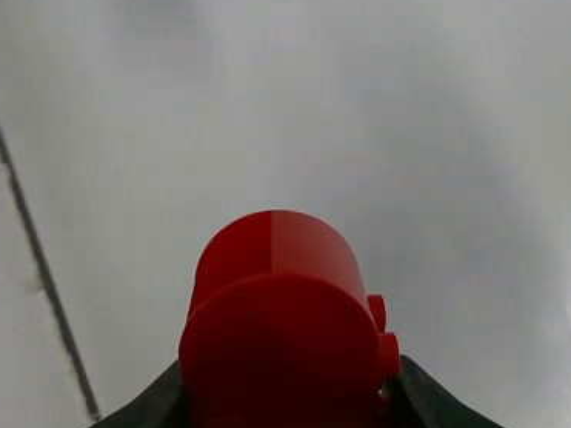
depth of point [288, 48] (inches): 15.4
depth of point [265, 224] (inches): 5.1
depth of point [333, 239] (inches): 5.2
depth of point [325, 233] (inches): 5.2
